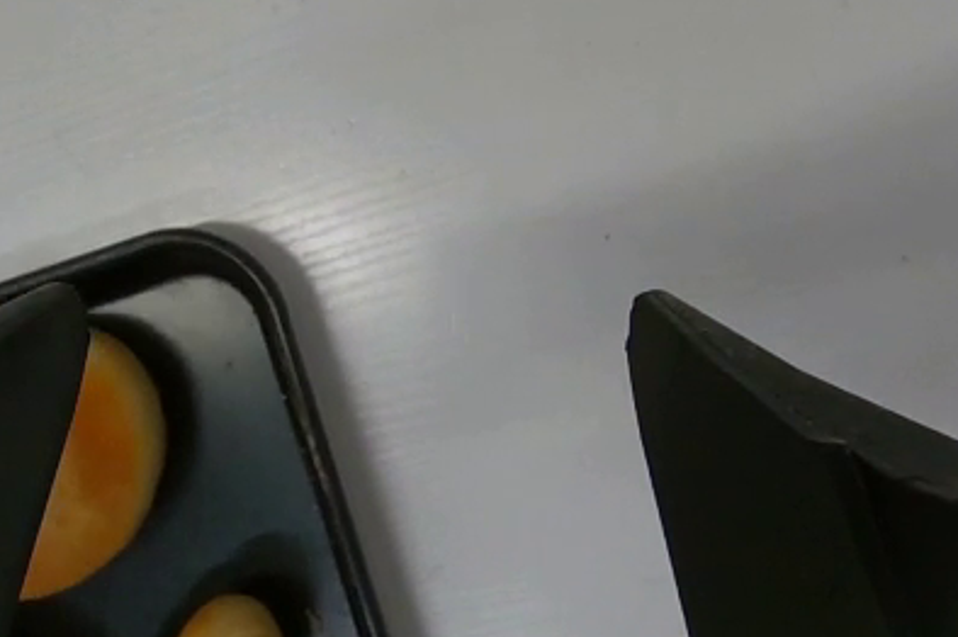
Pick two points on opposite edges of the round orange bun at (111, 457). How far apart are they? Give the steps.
Real size ≈ 7.4 cm
Edges: (77, 581), (138, 361)
Size in the image = √((138 - 77)² + (581 - 361)²) = 228 px
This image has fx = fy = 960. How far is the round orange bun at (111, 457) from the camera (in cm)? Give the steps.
Distance = focal length × real size / size in the image = 960 × 7.4 / 228 = 31.2 cm
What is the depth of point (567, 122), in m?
0.31
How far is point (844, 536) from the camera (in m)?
0.08
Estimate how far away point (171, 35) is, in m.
0.34
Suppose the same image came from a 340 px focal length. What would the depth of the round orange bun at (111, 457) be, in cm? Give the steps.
Distance = focal length × real size / size in the image = 340 × 7.4 / 228 = 11.0 cm
